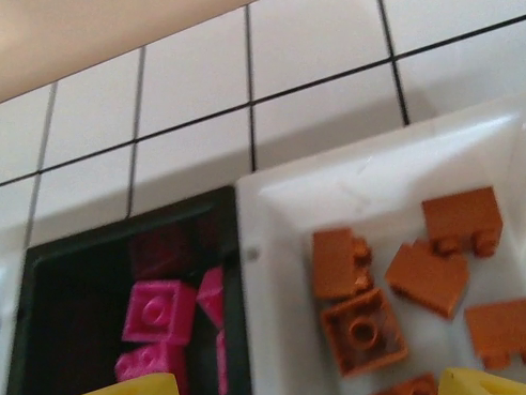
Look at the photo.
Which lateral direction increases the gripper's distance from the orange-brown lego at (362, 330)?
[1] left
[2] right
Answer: [1]
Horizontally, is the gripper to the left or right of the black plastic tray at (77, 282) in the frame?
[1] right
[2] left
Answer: [1]
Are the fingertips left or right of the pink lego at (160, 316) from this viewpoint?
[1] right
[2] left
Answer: [1]
